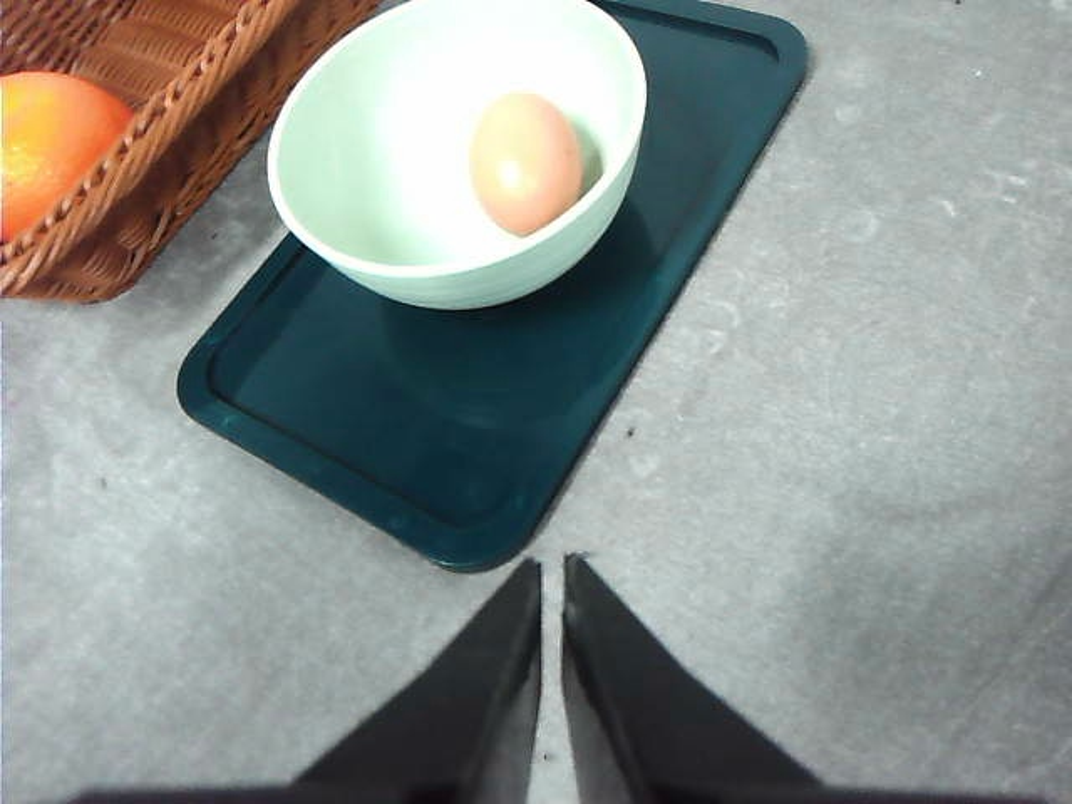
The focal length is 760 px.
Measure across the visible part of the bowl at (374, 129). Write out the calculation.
Real size ~ 12.7 cm
Opposite edges: (268, 154), (635, 154)
Size in pixels = 635 - 268 = 367 px
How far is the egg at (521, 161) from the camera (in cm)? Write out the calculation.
Real size ~ 4.3 cm
Opposite edges: (472, 187), (575, 135)
Size in pixels = sqrt((575 - 472)**2 + (187 - 135)**2) = 115 px
Distance = focal length * real size / size in pixels = 760 * 4.3 / 115 = 28.4 cm
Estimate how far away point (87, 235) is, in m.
0.293
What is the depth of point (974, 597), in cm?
22.1
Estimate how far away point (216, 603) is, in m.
0.264
